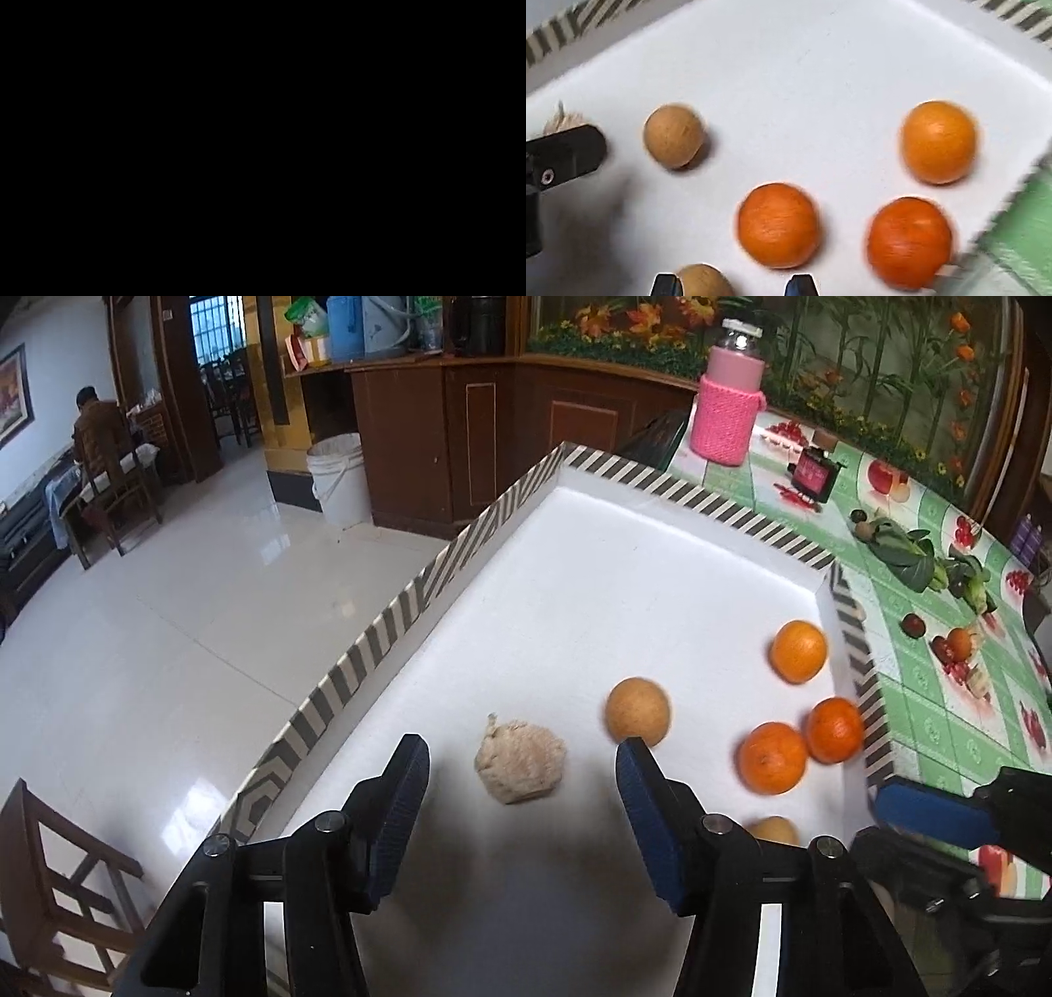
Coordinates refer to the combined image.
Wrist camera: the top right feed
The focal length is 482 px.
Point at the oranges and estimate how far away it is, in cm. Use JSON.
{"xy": [778, 226], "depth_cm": 16.2}
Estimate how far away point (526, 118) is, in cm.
24.8
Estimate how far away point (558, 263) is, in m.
0.190
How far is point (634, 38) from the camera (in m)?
0.276
